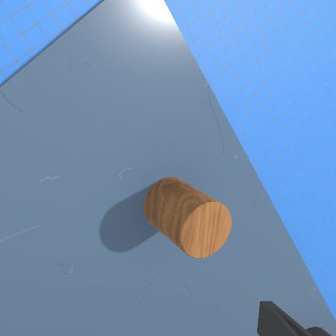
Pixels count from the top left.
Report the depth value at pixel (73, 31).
Roughly 184 mm.
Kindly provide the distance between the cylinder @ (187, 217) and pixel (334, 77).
Roughly 160 mm.
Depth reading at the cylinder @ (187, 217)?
Roughly 207 mm.
